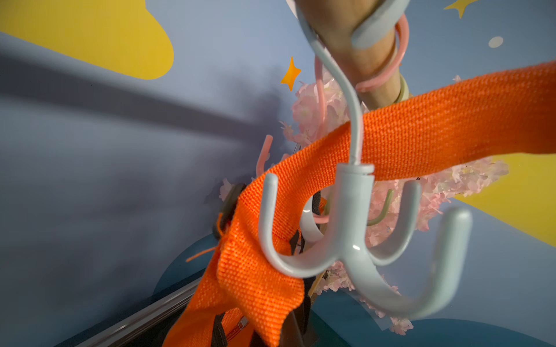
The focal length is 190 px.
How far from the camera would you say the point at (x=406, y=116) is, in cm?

7.6

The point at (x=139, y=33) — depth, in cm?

21.2

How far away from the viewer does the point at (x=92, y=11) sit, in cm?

17.9

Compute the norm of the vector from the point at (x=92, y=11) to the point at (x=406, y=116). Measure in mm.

273

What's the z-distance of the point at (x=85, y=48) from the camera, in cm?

18.7

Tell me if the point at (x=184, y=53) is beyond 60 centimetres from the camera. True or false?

false

